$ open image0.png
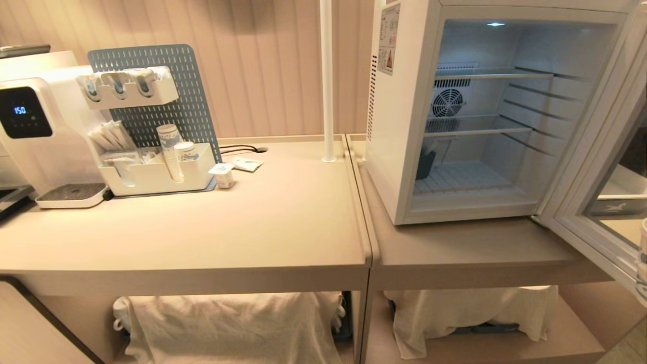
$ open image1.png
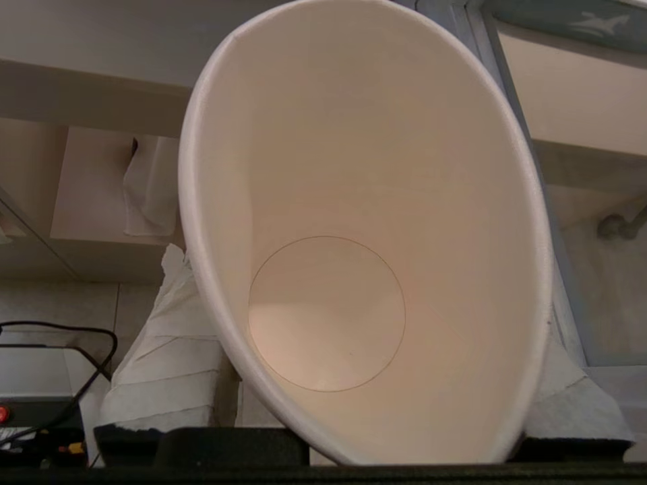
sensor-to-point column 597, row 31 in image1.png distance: 476 millimetres
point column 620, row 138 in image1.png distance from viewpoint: 462 millimetres
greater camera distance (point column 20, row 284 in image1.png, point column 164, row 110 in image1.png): point column 20, row 284 in image1.png
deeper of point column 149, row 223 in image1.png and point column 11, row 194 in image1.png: point column 149, row 223 in image1.png
